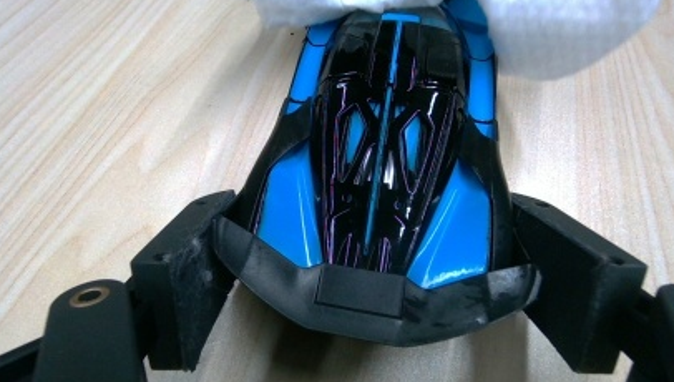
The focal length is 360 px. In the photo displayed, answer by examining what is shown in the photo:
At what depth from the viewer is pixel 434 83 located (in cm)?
8.8

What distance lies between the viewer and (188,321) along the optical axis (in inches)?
2.62

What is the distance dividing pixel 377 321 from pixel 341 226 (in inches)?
0.84

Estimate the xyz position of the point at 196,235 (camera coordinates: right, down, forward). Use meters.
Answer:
(-0.028, 0.009, 0.071)

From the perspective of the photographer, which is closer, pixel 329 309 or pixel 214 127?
pixel 329 309

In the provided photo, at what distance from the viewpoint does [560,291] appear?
0.226 ft

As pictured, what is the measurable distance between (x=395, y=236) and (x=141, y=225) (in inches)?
3.49

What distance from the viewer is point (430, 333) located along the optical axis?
0.062 meters

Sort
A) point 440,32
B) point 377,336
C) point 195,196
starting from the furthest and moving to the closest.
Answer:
point 195,196 > point 440,32 > point 377,336

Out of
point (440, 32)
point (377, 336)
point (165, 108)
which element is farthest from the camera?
point (165, 108)

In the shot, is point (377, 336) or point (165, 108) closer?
point (377, 336)

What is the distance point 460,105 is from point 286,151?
0.044m

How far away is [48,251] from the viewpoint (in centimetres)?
11.6

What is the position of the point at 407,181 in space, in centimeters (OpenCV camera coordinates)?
(1.5, -0.2, 7.9)

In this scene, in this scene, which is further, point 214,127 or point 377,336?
point 214,127

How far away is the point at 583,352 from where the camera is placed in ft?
0.211

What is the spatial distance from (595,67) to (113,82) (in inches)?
7.77

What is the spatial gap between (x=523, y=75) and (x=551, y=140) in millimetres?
31

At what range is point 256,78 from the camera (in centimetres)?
14.8

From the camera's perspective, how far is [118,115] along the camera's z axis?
0.469 feet

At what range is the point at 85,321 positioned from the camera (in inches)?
1.92

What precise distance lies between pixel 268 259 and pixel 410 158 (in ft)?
0.124

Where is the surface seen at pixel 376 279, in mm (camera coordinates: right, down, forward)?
(7, 16, 66)
